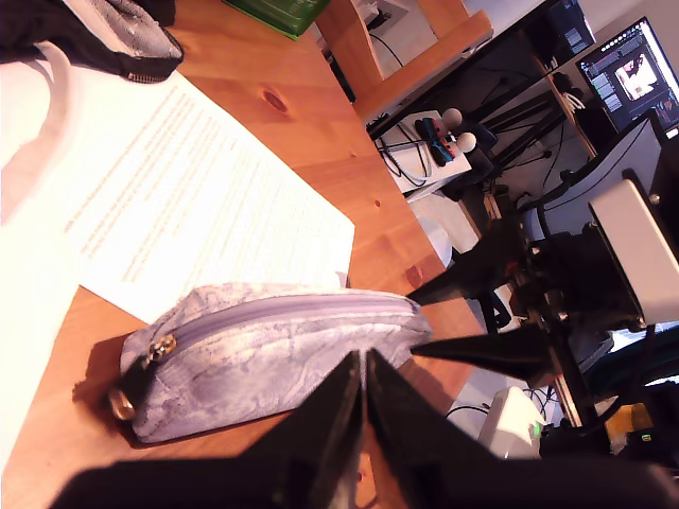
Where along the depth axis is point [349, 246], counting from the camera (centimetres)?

46.1

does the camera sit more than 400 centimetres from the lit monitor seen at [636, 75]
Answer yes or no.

No.

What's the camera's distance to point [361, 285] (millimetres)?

446

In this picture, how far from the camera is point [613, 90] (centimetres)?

260.9

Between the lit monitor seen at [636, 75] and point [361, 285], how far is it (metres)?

2.774

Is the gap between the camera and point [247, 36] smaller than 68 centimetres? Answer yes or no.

Yes.

